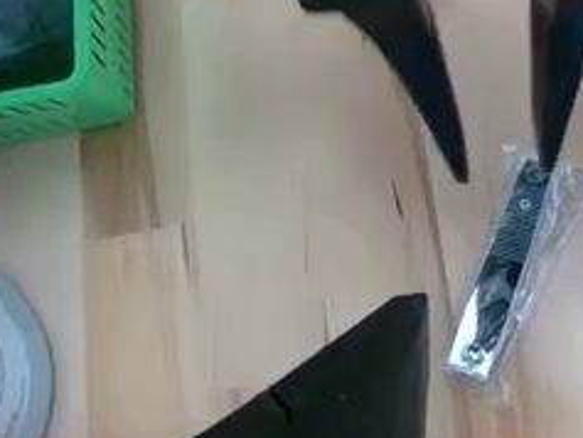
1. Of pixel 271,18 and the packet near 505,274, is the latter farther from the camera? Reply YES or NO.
NO.
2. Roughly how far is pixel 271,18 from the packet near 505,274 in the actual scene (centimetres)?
14.0 centimetres.
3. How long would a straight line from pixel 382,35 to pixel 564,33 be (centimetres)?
5.0 centimetres.
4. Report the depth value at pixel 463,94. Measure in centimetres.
29.3 centimetres.
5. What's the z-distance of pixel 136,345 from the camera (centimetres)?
30.6 centimetres.
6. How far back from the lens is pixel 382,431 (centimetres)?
7.9 centimetres.
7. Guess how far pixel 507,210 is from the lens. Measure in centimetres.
27.1 centimetres.
